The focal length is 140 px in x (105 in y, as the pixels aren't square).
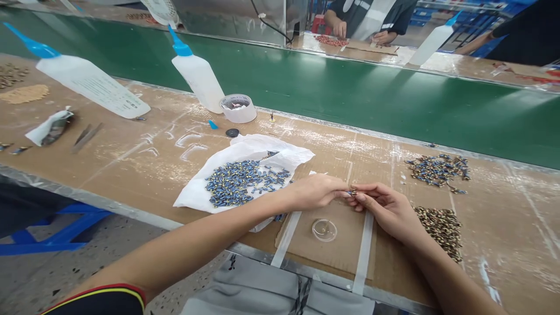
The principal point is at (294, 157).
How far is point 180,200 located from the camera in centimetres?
24.6

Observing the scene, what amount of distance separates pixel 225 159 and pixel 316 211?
236 millimetres

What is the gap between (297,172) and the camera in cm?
31.0

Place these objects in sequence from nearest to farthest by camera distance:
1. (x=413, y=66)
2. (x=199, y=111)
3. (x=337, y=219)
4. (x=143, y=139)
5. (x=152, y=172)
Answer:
(x=337, y=219) < (x=152, y=172) < (x=143, y=139) < (x=199, y=111) < (x=413, y=66)

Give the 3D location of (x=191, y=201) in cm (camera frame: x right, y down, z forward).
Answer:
(-18.3, 10.5, 24.7)

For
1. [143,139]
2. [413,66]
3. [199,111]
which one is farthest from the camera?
[413,66]

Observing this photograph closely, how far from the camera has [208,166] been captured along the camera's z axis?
28.9 centimetres

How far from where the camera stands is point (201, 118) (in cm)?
39.0

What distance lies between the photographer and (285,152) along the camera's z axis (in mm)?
306

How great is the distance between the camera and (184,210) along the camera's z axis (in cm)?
25.8

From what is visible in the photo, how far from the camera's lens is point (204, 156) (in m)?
0.32

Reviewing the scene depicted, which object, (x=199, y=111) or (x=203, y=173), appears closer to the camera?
(x=203, y=173)

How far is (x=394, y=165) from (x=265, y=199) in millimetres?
317

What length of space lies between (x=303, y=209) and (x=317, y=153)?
0.18 meters

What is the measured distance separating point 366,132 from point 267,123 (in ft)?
0.93

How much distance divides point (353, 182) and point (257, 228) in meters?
0.22

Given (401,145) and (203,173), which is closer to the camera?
(203,173)

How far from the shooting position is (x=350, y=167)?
0.33 m

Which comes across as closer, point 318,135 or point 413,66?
point 318,135

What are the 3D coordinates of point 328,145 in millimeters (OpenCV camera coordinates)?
(88, -39, 357)

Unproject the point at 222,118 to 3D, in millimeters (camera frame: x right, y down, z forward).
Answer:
(-201, -144, 390)

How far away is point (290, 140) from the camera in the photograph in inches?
14.21

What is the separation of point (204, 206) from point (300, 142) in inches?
10.52
